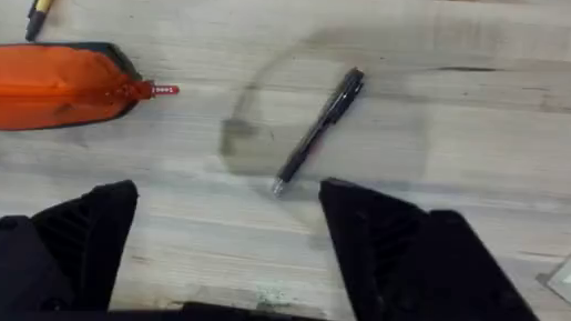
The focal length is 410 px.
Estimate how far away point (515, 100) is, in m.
0.37
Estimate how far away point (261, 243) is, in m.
0.44
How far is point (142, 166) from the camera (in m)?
0.43
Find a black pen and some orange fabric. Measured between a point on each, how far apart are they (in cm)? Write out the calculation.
Black pen: at (345, 94), depth ≈ 38.1 cm
Orange fabric: at (32, 86), depth ≈ 34.9 cm
Offset across the image ≈ 27.8 cm
Depth offset = 38.1 - 34.9 = 3.2 cm
Total distance = √(offset across the image² + depth offset²) = √(27.8² + 3.2²) = 28.0 cm
